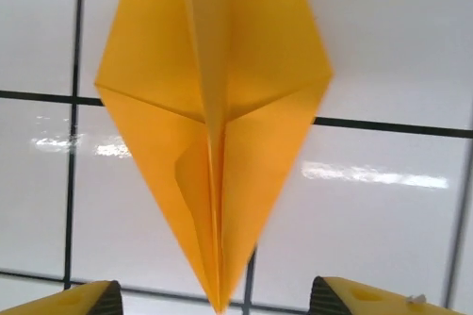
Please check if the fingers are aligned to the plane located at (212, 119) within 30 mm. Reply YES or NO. YES
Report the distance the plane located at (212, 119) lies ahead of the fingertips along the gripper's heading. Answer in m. 0.075
